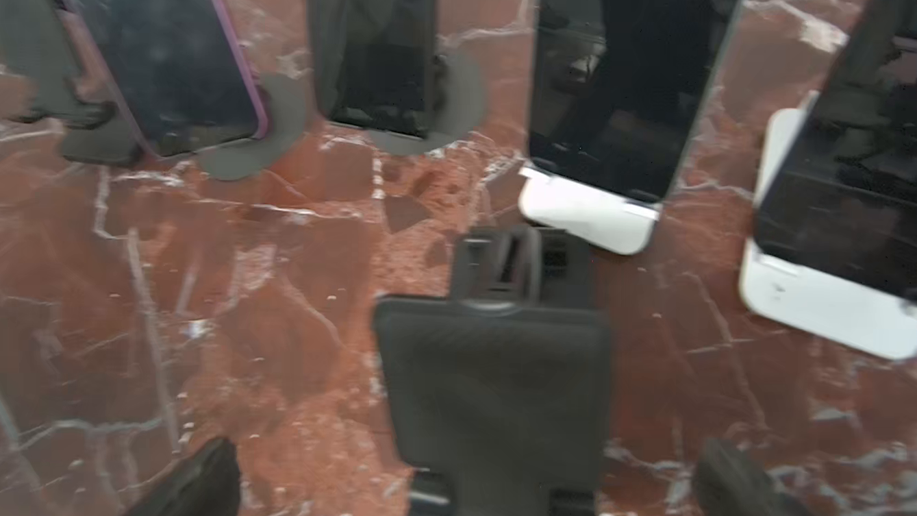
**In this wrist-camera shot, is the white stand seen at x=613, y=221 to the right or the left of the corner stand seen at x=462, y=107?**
right

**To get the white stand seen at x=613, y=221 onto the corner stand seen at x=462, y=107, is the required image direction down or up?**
up

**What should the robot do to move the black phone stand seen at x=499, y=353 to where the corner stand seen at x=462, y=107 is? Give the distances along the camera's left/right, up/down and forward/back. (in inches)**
0 to the left, then 4 up, then 7 forward

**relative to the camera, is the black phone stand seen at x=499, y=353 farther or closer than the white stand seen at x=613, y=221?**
closer

